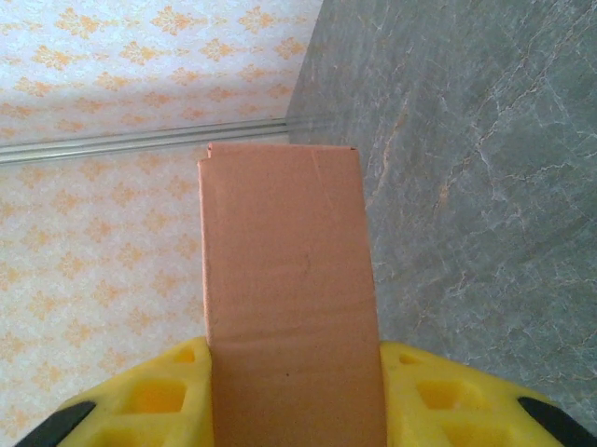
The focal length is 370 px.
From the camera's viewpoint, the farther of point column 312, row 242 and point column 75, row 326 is point column 75, row 326.
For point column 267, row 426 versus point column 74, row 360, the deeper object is point column 74, row 360.
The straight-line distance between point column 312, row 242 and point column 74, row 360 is 859 mm.
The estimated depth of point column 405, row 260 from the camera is 422 mm.
